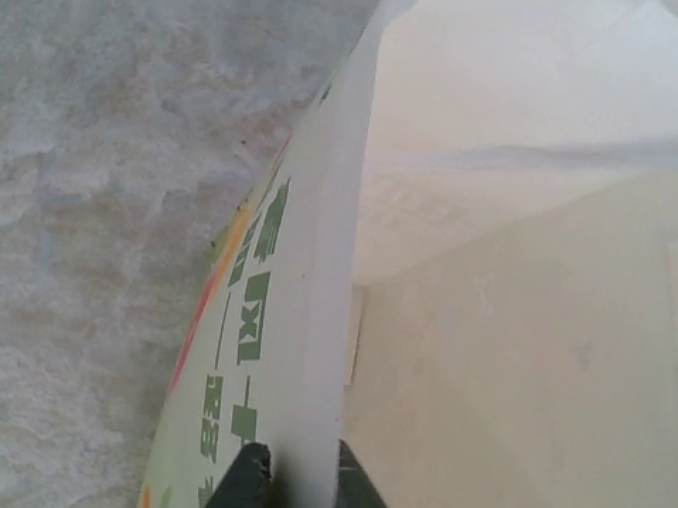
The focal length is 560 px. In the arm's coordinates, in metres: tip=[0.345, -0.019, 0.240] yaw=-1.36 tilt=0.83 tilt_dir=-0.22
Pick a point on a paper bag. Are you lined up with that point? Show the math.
Paper bag: at (319, 289)
Where the gripper would land if lowered vertically: (116, 438)
Gap right in the picture ~ -0.004 m
Gap up in the picture ~ 0.028 m
Picture right, in the arm's axes = (cos(yaw), sin(yaw)) = (cos(-1.36), sin(-1.36)) = (0.209, -0.978)
Picture up, in the arm's axes = (-sin(yaw), cos(yaw)) = (0.978, 0.209)
Move = gap right * picture right + gap up * picture up = -0.004 * (0.209, -0.978) + 0.028 * (0.978, 0.209) = (0.027, 0.010) m
Goal = tip + move = (0.345, -0.019) + (0.027, 0.010) = (0.372, -0.009) m
Length of the move = sqrt(0.027**2 + 0.010**2) = 0.029 m
Lined up (within 0.02 m)? 0.029 >= 0.02, so no
